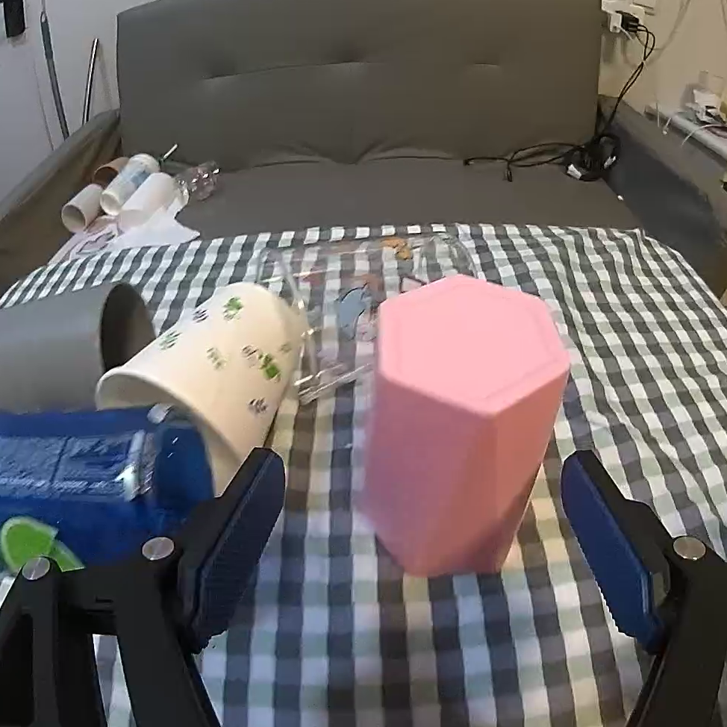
Held up as a printed transparency and seen from its reverse side, which side of the grey cup at (x=38, y=355) would the pink hexagonal cup at (x=469, y=376) be on, right or left?
=> Left
From the camera's view, is the claim 'the pink hexagonal cup at (x=469, y=376) is not right of the grey cup at (x=38, y=355)' mistaken?
=> Yes
